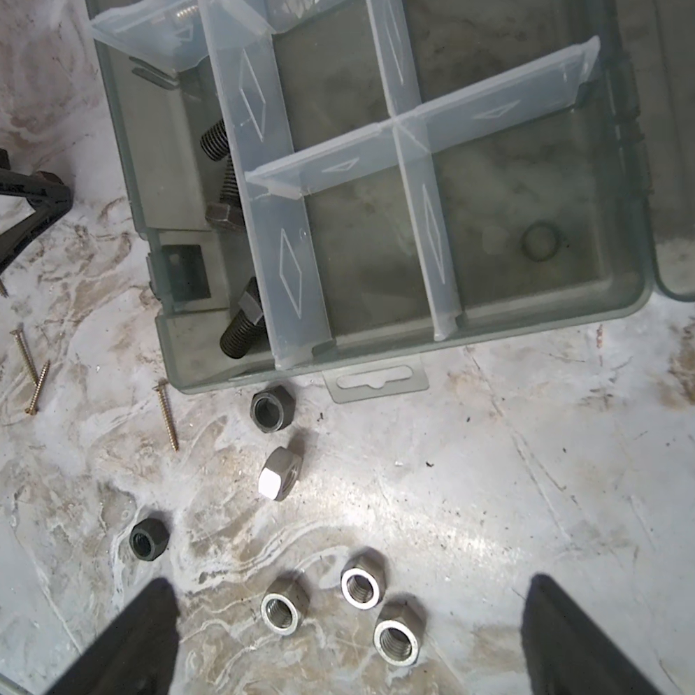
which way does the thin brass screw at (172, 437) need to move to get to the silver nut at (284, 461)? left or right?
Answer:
Right.
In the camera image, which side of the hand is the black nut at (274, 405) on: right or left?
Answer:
Left.
